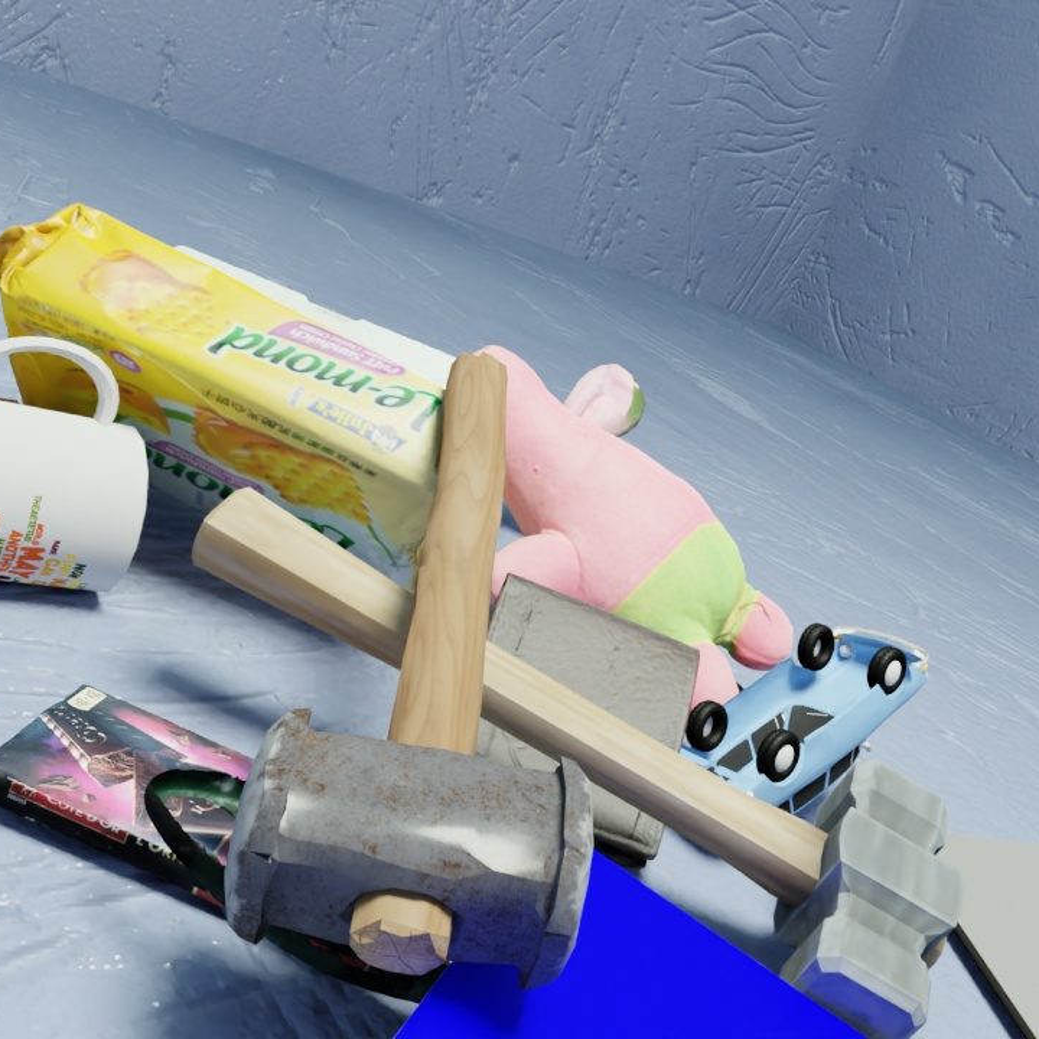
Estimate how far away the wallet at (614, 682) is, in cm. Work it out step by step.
Edge pixels: (647, 628), (599, 850)
Physical span ≈ 9.9 cm
Apparent span = √((647 - 599)² + (850 - 628)²) = 227 px
Focal length ≈ 1320 px
Depth = focal length · physical span / apparent span = 1320 · 9.9 / 227 = 57.6 cm
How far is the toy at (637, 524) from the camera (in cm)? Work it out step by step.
Edge pixels: (484, 346), (718, 703)
Physical span ≈ 22.6 cm
Apparent span = √((718 - 484)² + (703 - 346)²) = 427 px
Depth = focal length · physical span / apparent span = 1320 · 22.6 / 427 = 69.9 cm
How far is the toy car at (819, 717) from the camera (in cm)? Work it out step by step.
Edge pixels: (871, 631), (733, 785)
Physical span ≈ 9.9 cm
Apparent span = √((871 - 733)² + (785 - 631)²) = 207 px
Depth = focal length · physical span / apparent span = 1320 · 9.9 / 207 = 63.1 cm
